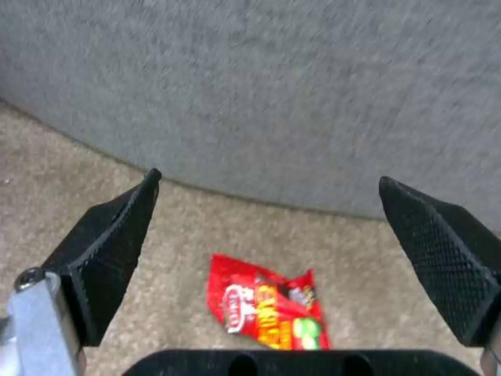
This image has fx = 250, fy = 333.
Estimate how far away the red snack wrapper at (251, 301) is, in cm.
15.3
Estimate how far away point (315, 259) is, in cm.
19.2
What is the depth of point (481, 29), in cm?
11.1
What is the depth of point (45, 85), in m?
0.19
